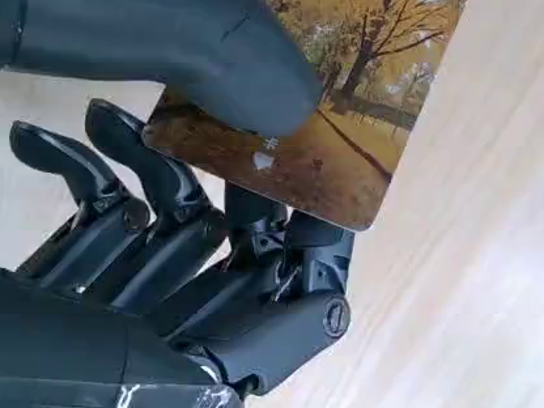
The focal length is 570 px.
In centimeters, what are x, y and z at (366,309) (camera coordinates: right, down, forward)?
(4.9, 5.4, 29.1)

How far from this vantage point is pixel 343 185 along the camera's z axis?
12.0 centimetres

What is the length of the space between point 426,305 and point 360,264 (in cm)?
6.0

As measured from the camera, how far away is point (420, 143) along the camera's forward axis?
24.8 centimetres

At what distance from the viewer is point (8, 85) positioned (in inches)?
7.43

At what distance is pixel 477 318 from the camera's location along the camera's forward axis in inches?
13.02

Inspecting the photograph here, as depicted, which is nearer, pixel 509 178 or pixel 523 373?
pixel 509 178

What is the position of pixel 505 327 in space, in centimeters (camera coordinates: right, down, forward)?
(14.6, 7.7, 34.6)

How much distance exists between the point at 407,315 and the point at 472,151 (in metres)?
0.099

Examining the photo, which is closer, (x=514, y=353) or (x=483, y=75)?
(x=483, y=75)

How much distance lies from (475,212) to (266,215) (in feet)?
0.603

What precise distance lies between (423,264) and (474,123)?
7.9 centimetres

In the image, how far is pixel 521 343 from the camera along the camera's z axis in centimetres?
36.2

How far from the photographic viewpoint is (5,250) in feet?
0.710

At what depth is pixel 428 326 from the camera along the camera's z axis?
31.6cm

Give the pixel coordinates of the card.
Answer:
(341,45)

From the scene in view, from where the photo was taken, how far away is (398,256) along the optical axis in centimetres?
28.0
